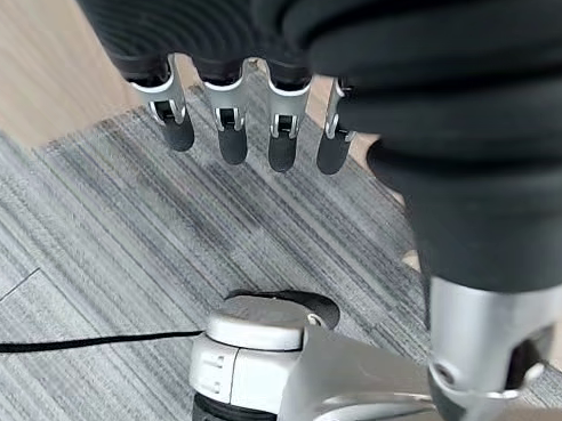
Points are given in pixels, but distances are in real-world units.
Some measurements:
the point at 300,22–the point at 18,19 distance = 17.1 inches.
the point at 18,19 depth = 14.5 inches.
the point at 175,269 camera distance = 22.0 inches.
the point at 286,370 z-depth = 9.1 inches.
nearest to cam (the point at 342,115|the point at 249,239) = The point at 342,115.
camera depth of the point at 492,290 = 2.7 inches.
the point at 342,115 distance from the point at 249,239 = 20.5 inches.
